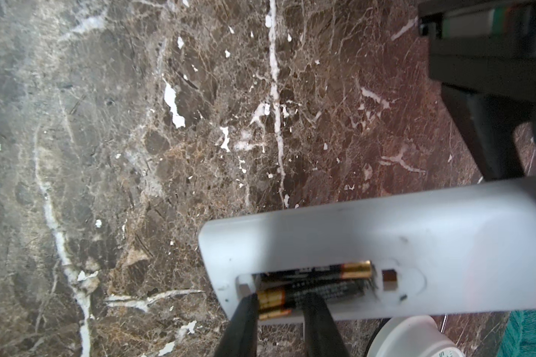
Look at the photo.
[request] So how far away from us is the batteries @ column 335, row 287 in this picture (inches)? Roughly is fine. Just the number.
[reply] 3
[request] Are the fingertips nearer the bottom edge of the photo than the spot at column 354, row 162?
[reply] yes
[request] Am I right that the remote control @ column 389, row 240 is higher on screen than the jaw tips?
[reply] yes
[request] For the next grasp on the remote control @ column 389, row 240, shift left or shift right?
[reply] right
